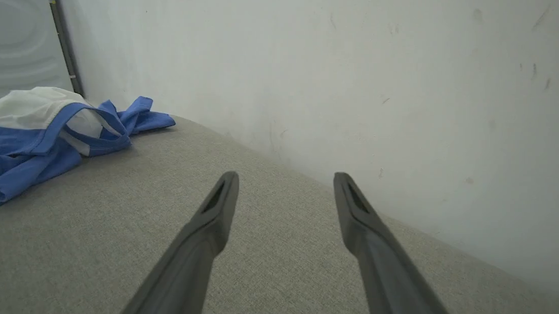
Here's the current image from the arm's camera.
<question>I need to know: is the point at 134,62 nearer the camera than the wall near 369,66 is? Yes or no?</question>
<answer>No</answer>
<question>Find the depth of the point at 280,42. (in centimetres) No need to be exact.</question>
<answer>48 centimetres</answer>
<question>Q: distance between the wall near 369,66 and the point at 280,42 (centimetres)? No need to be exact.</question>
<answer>19 centimetres</answer>
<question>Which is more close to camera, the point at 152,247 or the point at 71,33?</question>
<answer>The point at 152,247</answer>
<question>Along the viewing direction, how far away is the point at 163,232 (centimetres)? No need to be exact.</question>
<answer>26 centimetres</answer>
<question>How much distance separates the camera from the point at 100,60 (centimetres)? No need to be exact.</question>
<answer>113 centimetres</answer>
